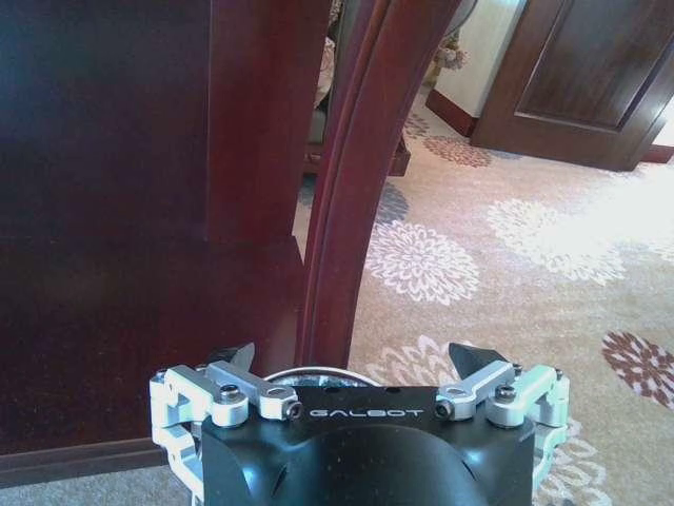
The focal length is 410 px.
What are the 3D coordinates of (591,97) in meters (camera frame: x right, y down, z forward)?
(1.105, -0.674, 1.739)

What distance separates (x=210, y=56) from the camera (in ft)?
2.108

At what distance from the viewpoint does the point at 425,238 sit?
114.5 cm

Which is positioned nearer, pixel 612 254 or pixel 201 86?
pixel 201 86

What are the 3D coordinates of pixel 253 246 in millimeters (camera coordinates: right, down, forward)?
(-160, -19, 841)

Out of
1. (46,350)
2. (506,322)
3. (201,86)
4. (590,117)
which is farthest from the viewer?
(590,117)

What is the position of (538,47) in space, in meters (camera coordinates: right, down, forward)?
(0.815, -0.820, 1.610)

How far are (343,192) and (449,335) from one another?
54.0 cm

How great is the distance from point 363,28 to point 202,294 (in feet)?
1.717

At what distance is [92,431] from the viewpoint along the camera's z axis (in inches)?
20.15

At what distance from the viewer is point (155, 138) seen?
0.692 meters

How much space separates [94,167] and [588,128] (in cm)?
195.2

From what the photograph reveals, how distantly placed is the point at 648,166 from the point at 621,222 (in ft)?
3.132

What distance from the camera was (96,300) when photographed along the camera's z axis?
0.657m

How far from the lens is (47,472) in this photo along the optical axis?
0.506 metres

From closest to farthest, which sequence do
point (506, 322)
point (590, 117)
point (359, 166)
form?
point (359, 166)
point (506, 322)
point (590, 117)

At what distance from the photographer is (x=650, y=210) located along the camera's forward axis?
5.451 feet

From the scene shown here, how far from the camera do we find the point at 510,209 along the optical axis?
1.392 m

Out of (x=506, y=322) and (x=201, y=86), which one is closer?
(x=201, y=86)

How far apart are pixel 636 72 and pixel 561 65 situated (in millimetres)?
330

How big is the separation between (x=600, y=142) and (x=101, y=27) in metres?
2.031

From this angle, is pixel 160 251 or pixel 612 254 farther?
pixel 612 254

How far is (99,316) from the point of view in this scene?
0.638m
